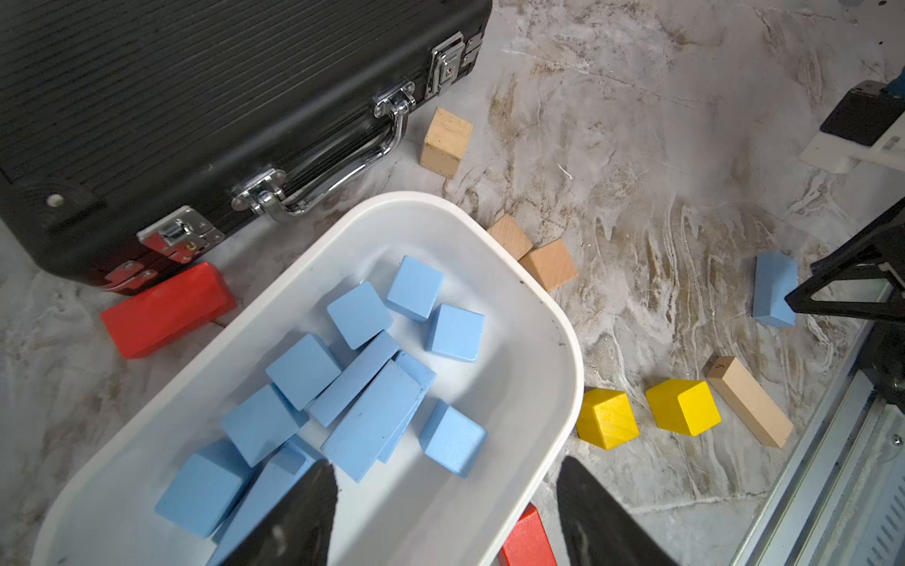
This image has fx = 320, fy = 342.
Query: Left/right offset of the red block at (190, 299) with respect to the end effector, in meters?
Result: 0.153 meters to the left
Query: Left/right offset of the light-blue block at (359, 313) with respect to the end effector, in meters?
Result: 0.053 meters to the left
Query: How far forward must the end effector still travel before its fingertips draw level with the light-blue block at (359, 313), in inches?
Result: 4.1 inches
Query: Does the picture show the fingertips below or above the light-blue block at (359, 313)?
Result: below
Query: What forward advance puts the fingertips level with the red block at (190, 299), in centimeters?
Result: 10.4 centimeters
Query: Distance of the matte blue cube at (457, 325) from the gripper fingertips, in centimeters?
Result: 11.4 centimeters
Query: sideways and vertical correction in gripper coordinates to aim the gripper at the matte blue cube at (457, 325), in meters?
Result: 0.006 meters to the right and 0.023 meters down
